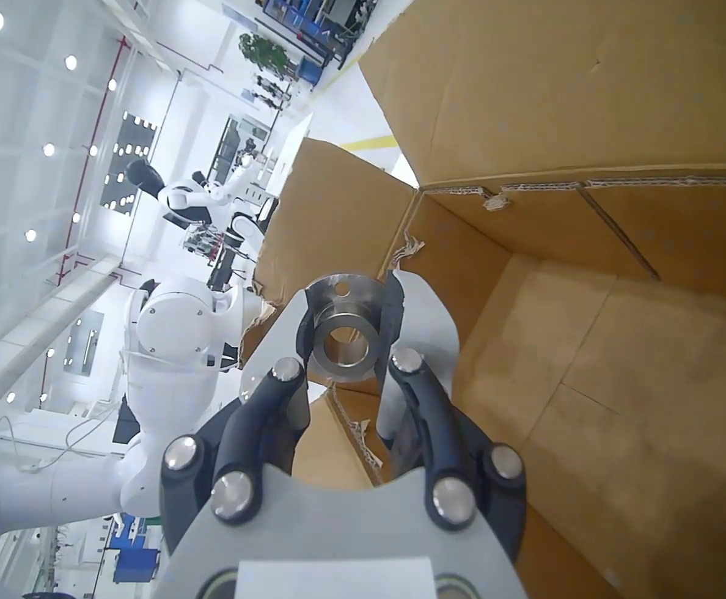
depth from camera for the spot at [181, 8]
around 187.7 in

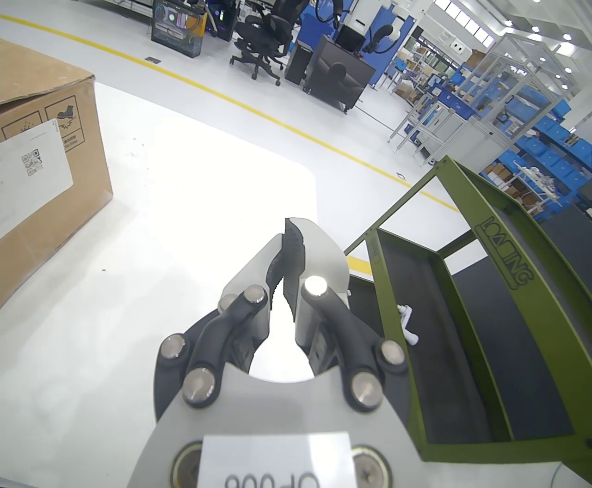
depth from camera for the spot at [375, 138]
around 116.9 in

